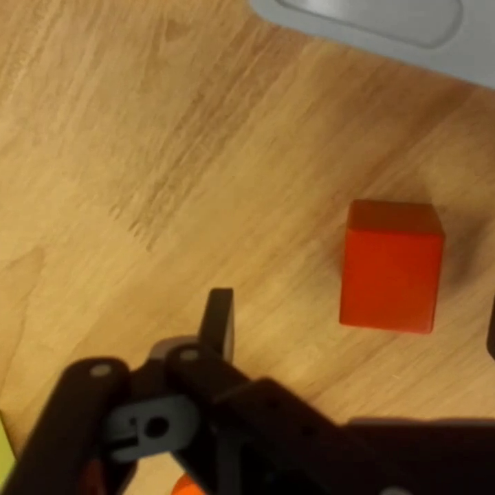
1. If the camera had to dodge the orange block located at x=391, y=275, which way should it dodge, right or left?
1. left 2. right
1
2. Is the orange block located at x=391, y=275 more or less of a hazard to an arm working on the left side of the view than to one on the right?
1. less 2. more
1
